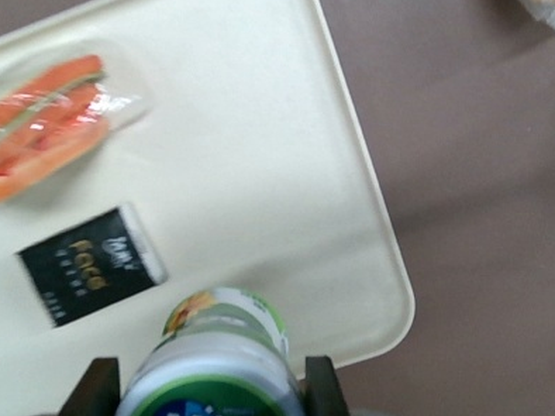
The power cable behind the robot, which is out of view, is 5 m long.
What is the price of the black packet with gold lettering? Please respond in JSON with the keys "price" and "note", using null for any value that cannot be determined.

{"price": null, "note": "The price cannot be determined from the photo."}

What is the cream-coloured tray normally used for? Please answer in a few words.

Holding or carrying items

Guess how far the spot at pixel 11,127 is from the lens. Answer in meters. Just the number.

0.254

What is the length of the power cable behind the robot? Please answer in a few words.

5 m long

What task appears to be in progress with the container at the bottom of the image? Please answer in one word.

Grasping

